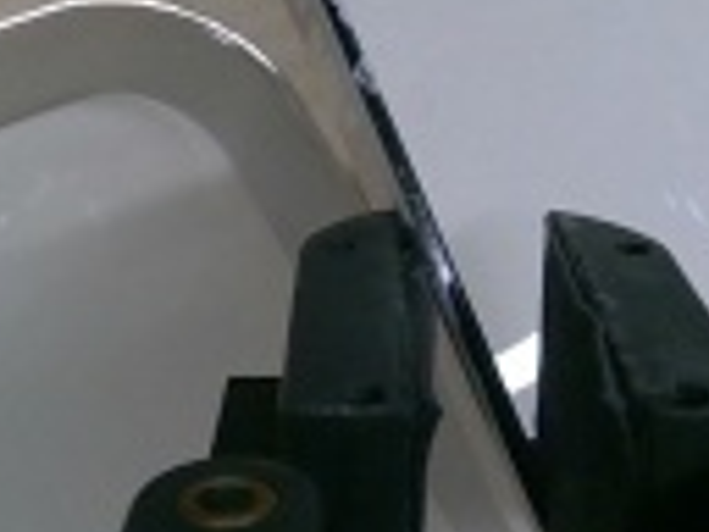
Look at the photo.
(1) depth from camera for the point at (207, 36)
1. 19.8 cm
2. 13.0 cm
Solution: 1.
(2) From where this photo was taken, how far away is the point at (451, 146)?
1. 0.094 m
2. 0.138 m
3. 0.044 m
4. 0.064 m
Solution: 2.
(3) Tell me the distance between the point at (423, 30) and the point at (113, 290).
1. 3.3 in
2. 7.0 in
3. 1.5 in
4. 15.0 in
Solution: 1.
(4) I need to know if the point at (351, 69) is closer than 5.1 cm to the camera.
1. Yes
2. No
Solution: 2.
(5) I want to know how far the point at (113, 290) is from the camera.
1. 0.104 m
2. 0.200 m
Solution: 2.
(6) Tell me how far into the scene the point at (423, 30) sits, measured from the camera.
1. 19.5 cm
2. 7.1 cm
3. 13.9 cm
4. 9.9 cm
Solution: 3.
